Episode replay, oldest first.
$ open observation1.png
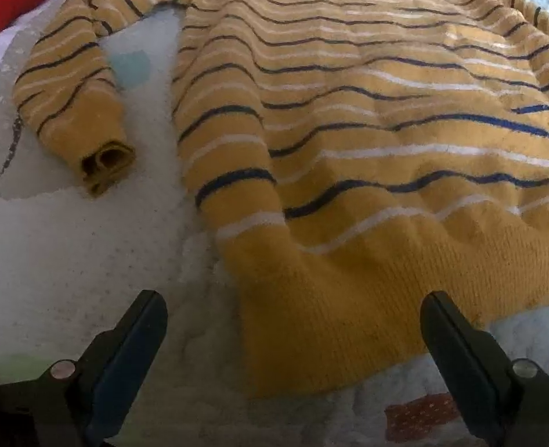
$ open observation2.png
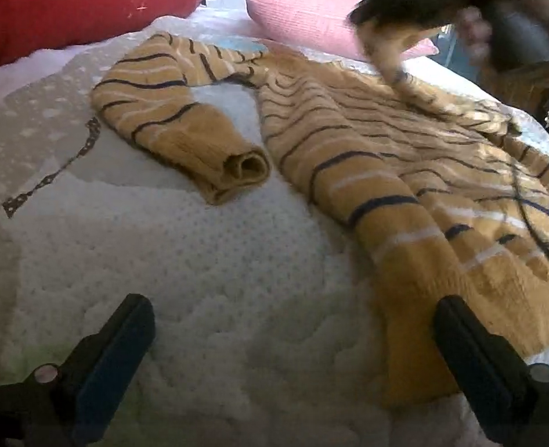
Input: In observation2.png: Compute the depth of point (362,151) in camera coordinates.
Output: 18cm
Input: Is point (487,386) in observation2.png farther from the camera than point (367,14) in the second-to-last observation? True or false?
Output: false
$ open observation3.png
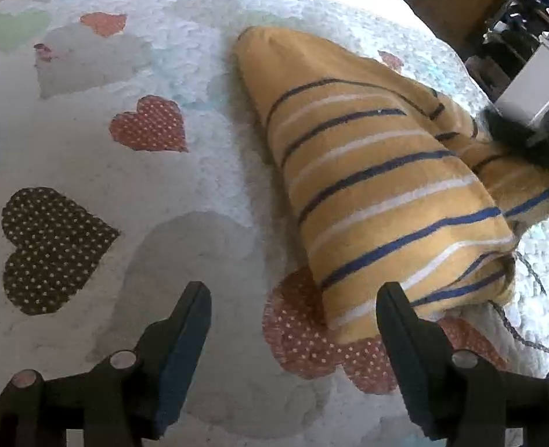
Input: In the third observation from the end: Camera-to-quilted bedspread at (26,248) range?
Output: 15cm
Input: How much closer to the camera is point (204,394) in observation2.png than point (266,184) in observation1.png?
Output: 3cm
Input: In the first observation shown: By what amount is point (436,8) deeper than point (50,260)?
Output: 14cm
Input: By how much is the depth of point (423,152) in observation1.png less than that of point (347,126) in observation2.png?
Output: 5cm
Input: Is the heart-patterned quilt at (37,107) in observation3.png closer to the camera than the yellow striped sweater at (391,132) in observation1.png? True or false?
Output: false
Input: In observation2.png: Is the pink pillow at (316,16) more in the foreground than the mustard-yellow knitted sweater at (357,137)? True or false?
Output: false
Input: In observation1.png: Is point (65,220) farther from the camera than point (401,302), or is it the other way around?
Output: point (65,220)
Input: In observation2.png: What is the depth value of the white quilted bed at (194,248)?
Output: 15cm
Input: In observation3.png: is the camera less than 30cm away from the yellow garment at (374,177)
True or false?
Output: true
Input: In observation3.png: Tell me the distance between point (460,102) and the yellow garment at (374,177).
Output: 40cm
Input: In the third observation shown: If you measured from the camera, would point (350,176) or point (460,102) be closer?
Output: point (350,176)
